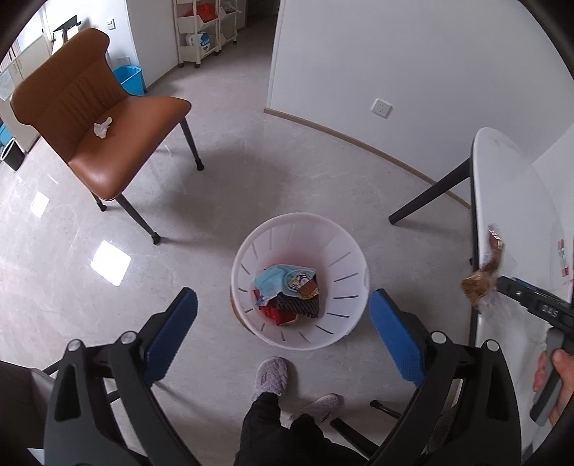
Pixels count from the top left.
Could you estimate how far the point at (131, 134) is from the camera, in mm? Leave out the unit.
550

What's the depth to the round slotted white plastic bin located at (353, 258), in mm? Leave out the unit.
436

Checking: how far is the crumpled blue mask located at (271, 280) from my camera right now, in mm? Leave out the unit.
526

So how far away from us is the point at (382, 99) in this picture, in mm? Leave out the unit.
919

